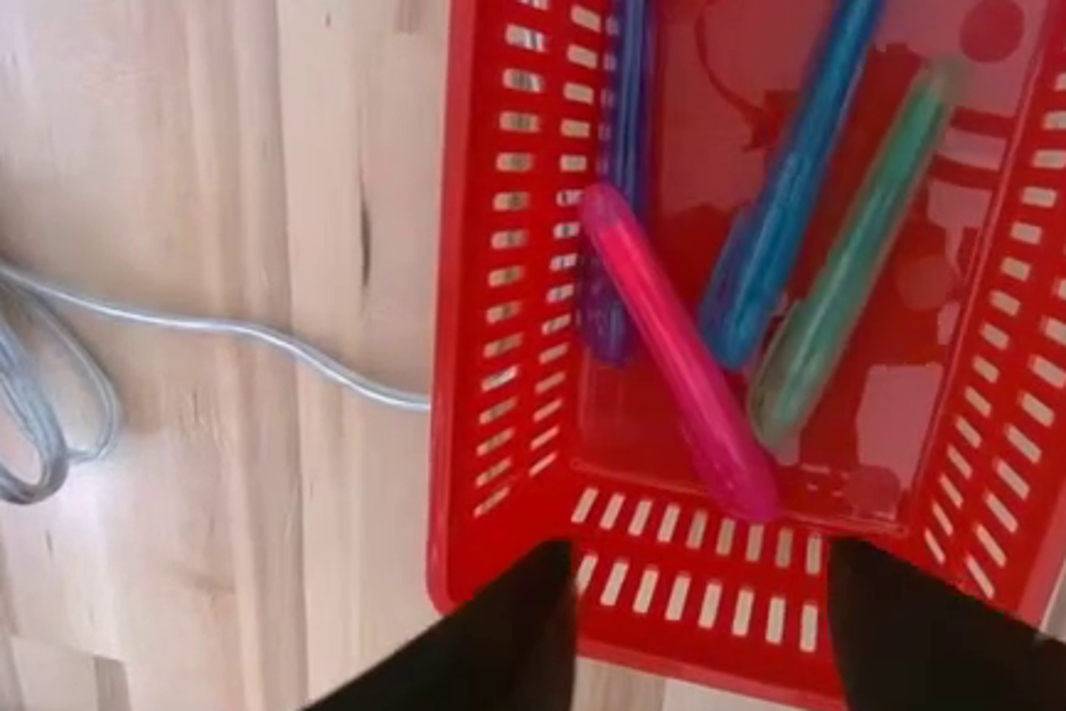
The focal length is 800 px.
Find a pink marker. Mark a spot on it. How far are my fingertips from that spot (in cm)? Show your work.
Where the fingertips would meet: at (710, 580), depth ~ 11.0 cm
Pink marker: at (675, 353), depth ~ 17.7 cm
Forward = object depth - fingertip depth = 17.7 - 11.0 = 6.7 cm
Right of the fingertips ~ -0.1 cm
Down from the fingertips ~ -3.9 cm
Distance = sqrt(forward**2 + right**2 + down**2) = sqrt(6.7**2 + (-0.1)**2 + (-3.9)**2) = 7.8 cm
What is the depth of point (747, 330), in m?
0.179
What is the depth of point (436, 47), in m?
0.182
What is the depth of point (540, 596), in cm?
8.5
